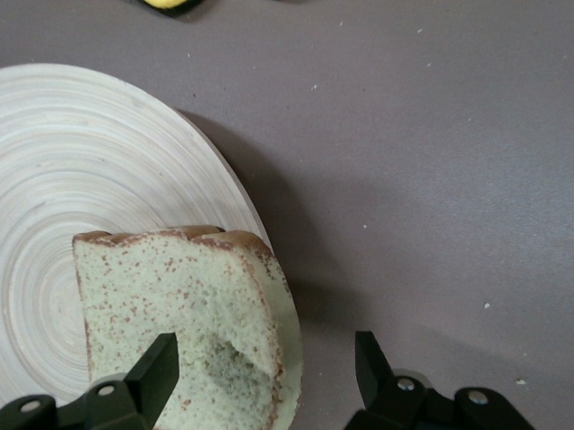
If you had to point to where the plate near (99,157) isn't, would you point right or left of centre?
right
To tow the plate near (99,157) closer to the centre of the photo, which side of it should the rope be tied to, right or left?
right
